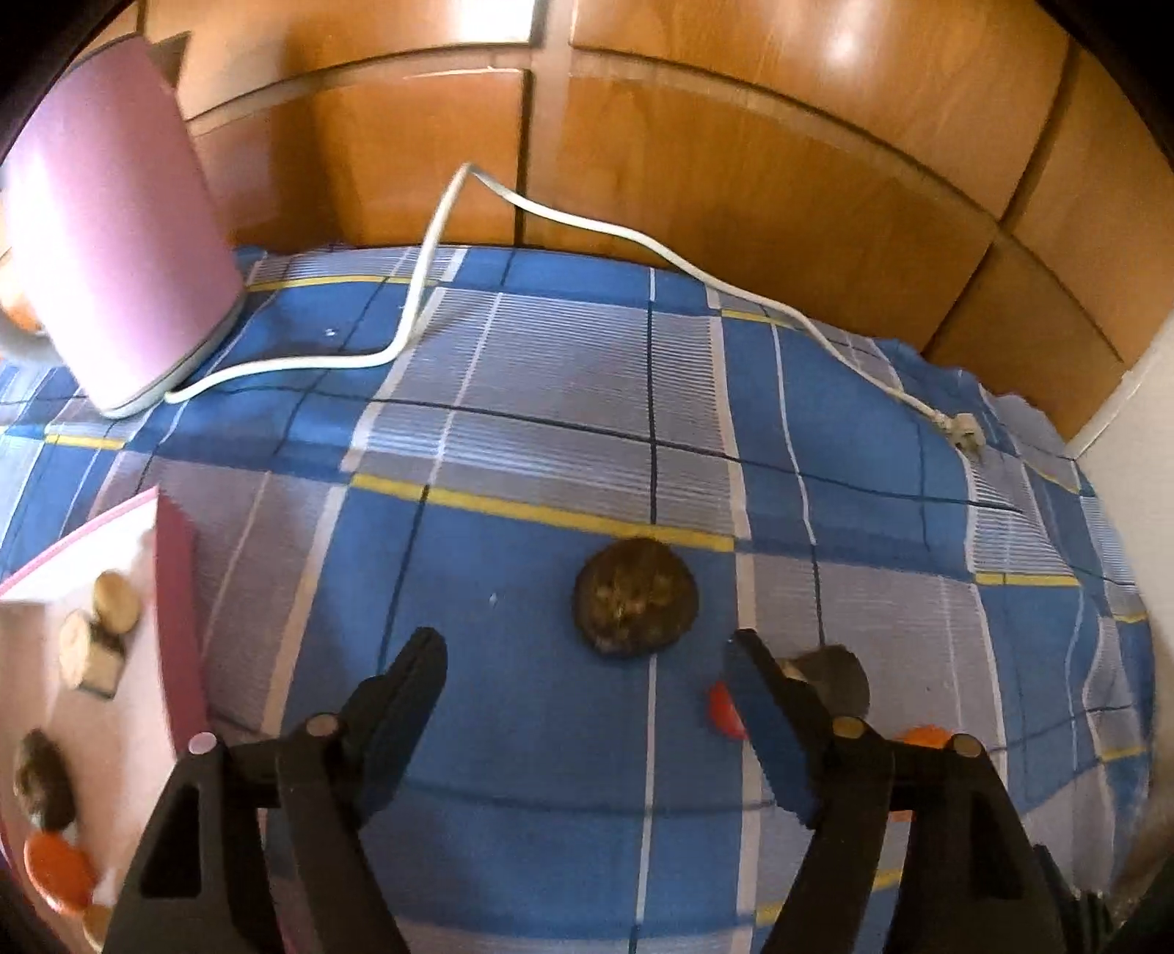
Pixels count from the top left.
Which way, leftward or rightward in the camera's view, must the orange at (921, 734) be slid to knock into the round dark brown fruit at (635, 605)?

leftward

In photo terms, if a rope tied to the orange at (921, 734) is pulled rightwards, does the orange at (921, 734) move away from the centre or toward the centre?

away from the centre

